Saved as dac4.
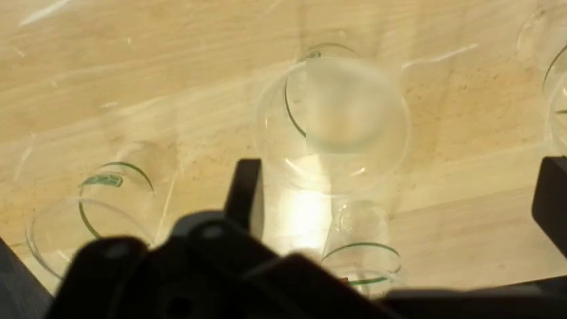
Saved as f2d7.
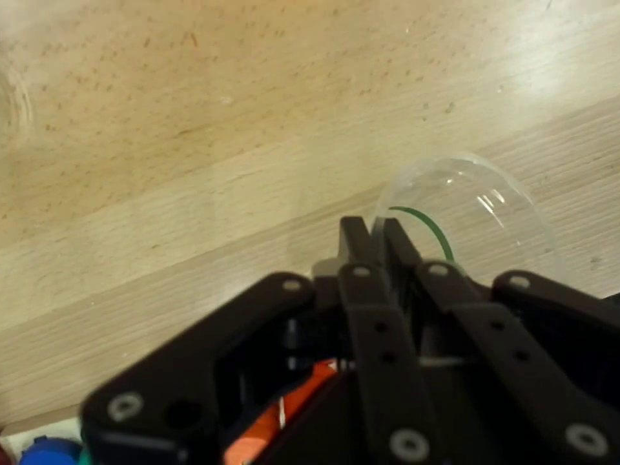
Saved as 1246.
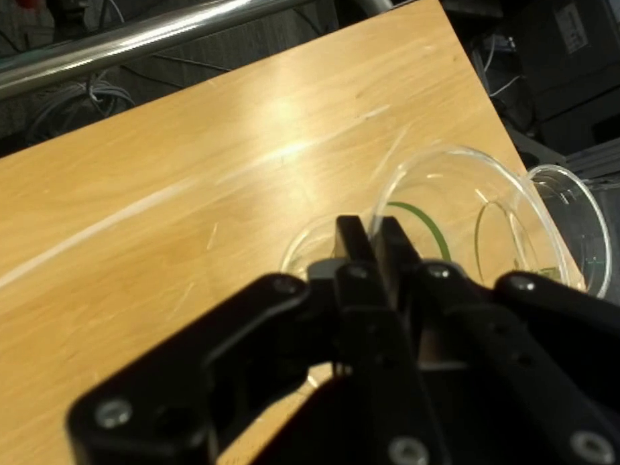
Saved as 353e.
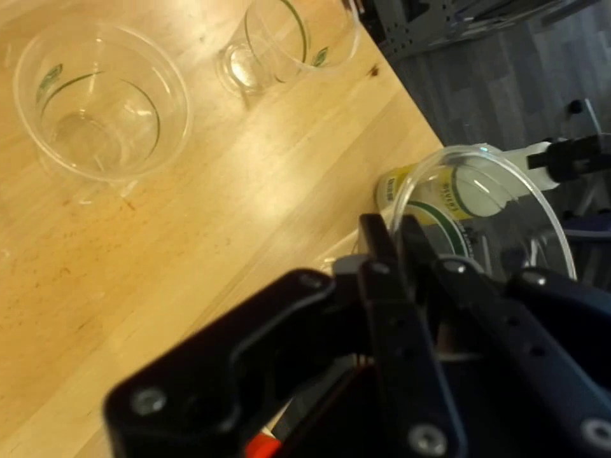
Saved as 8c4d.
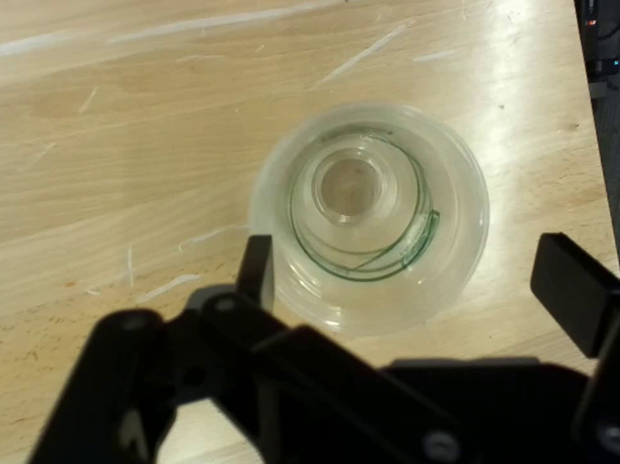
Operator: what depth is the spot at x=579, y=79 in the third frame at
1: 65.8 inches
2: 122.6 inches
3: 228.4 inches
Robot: 1
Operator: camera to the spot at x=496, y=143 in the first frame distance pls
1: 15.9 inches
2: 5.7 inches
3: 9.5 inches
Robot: 1
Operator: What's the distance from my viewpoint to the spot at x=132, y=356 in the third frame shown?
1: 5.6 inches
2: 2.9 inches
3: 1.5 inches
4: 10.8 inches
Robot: 4
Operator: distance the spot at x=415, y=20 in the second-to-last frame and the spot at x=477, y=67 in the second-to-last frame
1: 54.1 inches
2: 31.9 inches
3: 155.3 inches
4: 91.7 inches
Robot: 2
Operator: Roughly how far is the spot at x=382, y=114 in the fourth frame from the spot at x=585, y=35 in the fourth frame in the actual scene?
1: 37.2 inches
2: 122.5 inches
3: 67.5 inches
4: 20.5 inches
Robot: 2
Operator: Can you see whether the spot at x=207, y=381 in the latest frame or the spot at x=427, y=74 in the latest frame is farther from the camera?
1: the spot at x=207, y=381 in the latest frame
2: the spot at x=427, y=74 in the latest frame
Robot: 2
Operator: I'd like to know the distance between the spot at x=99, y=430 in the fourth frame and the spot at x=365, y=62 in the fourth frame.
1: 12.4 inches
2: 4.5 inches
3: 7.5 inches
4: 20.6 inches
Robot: 4
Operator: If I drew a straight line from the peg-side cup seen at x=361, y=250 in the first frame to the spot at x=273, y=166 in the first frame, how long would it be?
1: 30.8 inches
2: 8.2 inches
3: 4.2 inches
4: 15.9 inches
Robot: 3
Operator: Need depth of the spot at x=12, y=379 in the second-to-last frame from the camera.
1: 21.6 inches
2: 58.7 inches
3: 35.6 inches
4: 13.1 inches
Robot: 4
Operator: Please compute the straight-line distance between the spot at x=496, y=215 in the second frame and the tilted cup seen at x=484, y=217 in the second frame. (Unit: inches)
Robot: 0.3 inches
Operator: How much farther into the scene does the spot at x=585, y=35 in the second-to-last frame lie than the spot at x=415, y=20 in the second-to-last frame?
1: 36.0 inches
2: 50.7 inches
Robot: 2
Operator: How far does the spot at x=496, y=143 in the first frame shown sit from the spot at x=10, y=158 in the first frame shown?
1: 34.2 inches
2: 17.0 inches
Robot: 2
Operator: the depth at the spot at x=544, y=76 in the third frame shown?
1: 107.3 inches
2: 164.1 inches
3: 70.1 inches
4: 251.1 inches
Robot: 3
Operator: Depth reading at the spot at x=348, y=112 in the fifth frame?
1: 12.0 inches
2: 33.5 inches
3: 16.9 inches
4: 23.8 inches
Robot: 1
